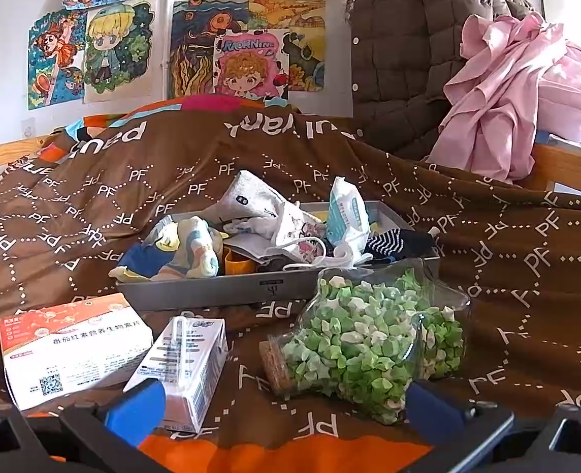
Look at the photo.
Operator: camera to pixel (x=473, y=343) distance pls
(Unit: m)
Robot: 0.288 m
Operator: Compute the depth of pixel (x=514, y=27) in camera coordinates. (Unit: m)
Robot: 0.568 m
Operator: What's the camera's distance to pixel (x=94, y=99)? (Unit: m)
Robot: 1.151 m
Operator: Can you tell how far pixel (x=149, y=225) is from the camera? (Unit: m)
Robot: 0.615 m
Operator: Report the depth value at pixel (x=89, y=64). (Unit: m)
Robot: 1.110 m
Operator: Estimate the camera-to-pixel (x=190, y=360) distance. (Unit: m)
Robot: 0.271 m
